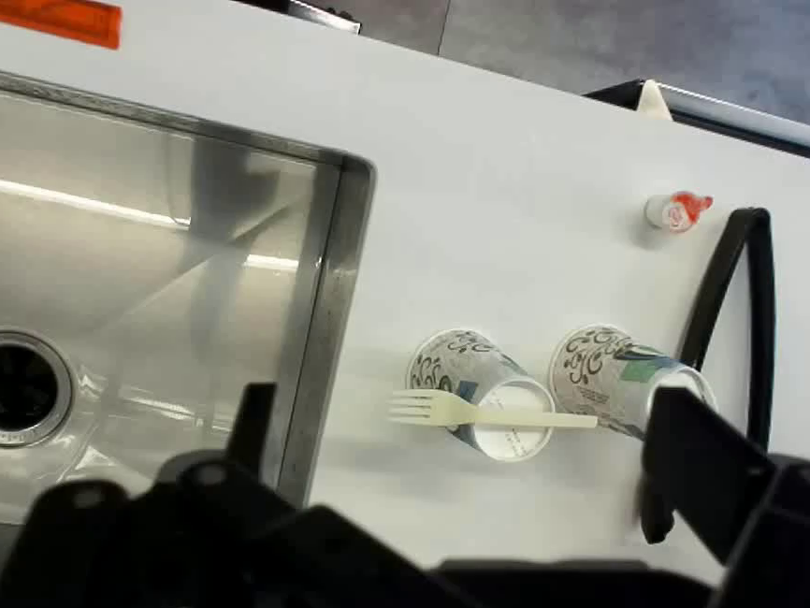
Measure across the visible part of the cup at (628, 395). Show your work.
Actual size ≈ 6.9 cm
Edge pixels: (615, 429), (648, 346)
Size in the image = √((648 − 615)² + (429 − 346)²) = 89 px
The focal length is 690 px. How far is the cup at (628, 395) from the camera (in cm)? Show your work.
Distance from the camera = focal length × actual size ÷ size in the image = 690 × 6.9 ÷ 89 = 53.5 cm
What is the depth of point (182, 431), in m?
0.615
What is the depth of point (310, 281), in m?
0.590
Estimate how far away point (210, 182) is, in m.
0.557
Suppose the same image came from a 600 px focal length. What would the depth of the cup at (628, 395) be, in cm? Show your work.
Distance from the camera = focal length × actual size ÷ size in the image = 600 × 6.9 ÷ 89 = 46.5 cm
